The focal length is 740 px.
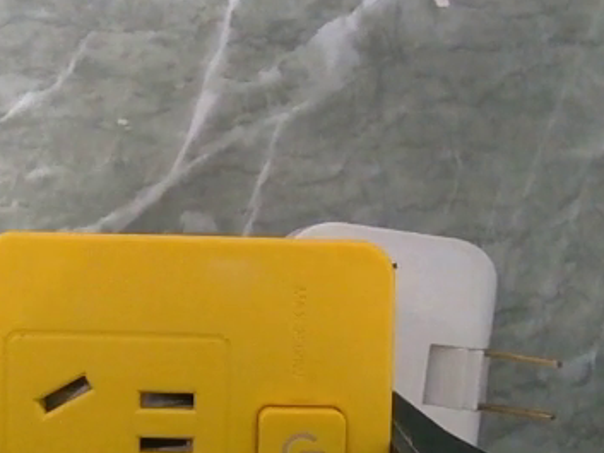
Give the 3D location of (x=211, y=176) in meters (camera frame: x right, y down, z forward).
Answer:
(-0.023, -0.012, 0.182)

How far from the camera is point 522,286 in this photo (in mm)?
199

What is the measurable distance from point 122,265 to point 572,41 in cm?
15.2

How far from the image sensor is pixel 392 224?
19.2 centimetres

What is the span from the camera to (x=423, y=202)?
19.4cm

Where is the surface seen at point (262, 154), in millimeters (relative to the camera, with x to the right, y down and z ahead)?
(-10, -17, 185)

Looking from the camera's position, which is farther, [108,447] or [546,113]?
[546,113]

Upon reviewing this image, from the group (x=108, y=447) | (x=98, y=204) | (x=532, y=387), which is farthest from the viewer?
(x=532, y=387)

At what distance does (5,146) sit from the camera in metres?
0.171

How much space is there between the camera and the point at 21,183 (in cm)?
17.2

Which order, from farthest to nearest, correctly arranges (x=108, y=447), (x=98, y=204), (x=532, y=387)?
(x=532, y=387) → (x=98, y=204) → (x=108, y=447)

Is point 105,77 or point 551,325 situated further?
point 551,325

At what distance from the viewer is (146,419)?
0.098 m

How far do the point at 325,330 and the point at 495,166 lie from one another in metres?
0.111

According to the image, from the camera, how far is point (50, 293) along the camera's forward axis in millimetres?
99

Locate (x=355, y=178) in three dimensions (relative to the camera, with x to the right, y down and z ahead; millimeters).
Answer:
(13, -12, 190)

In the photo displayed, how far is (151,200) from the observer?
0.178m

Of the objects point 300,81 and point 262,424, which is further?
point 300,81

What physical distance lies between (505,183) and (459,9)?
1.81 inches

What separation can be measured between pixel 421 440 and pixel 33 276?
0.192ft

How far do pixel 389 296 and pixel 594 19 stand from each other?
0.449 feet

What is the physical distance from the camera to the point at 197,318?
10.0cm
